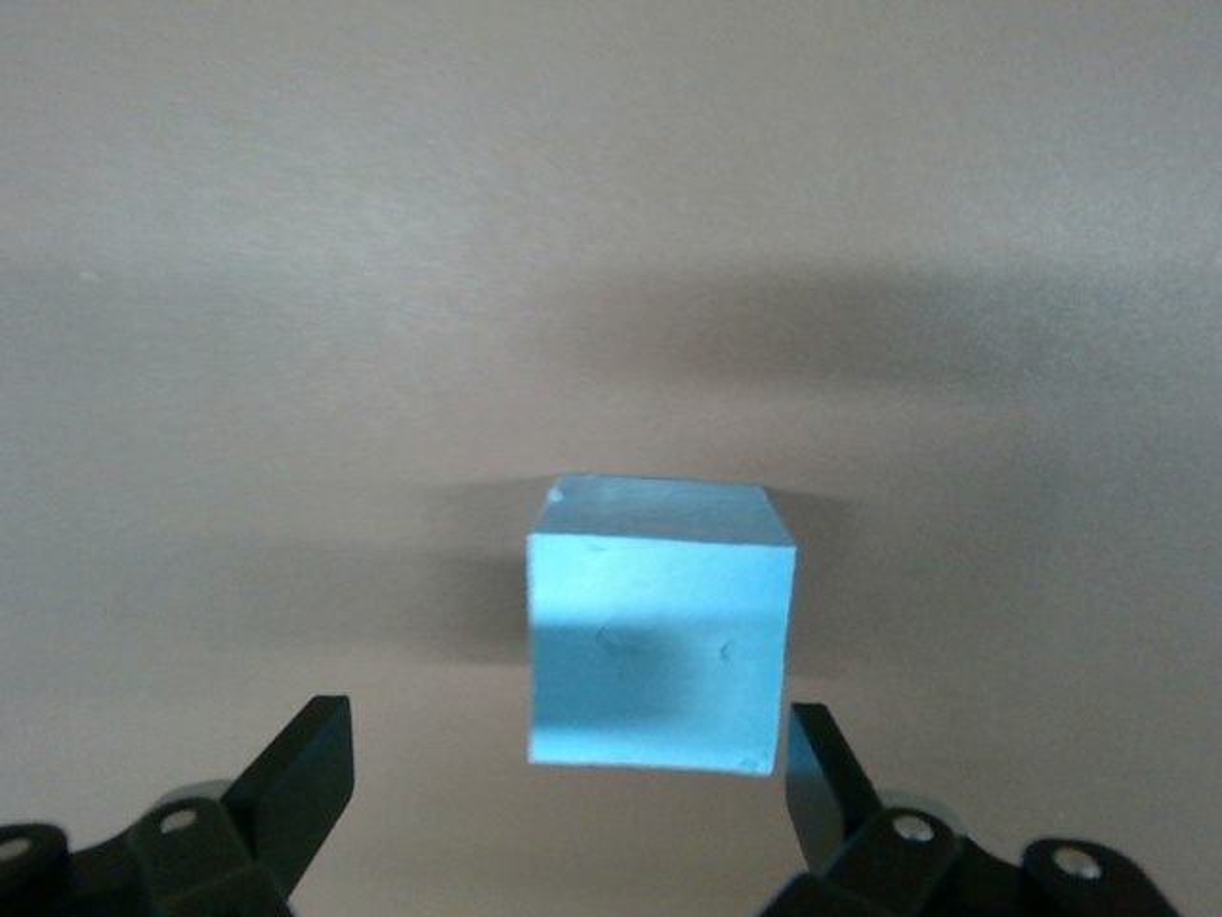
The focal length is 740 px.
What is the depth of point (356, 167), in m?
0.200
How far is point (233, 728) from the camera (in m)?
0.242
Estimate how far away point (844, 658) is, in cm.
22.9
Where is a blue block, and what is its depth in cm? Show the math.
Position in the image: (659, 581)
Endpoints: (529, 617), (785, 631)
Apparent span = sqrt((785 - 529)^2 + (631 - 617)^2) = 256 px
True span ≈ 5.8 cm
Distance = focal length * true span / apparent span = 740 * 5.8 / 256 = 16.8 cm
